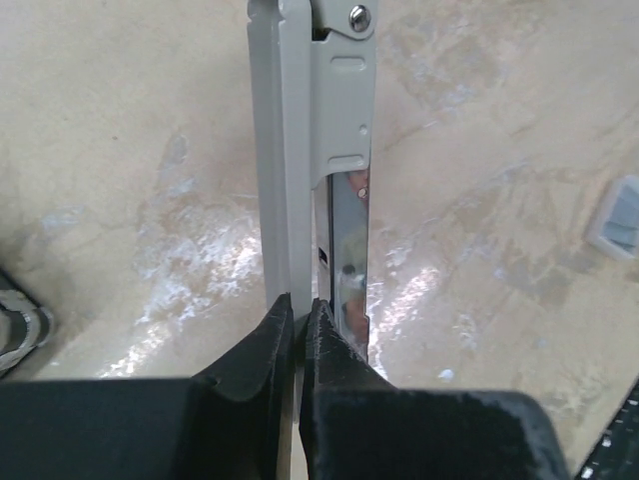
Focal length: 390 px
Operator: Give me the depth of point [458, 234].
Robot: 26.1 centimetres.
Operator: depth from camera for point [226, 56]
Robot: 25.5 centimetres.
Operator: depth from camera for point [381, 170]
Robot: 26.0 centimetres.
